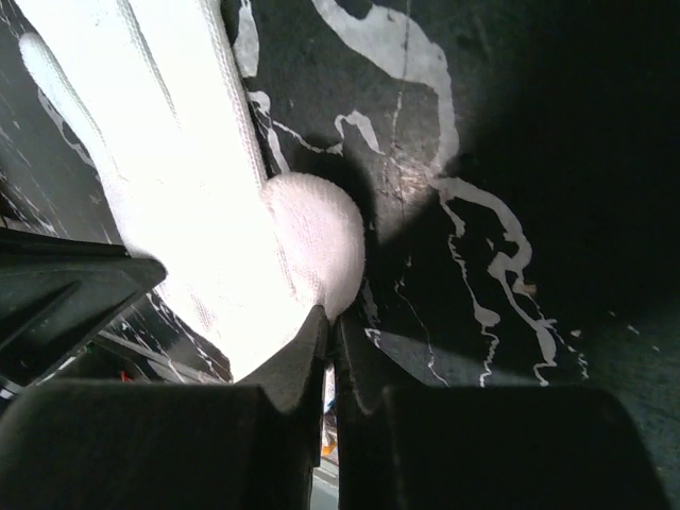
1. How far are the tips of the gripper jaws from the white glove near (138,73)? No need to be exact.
roughly 10 centimetres
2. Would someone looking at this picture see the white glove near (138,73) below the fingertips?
no
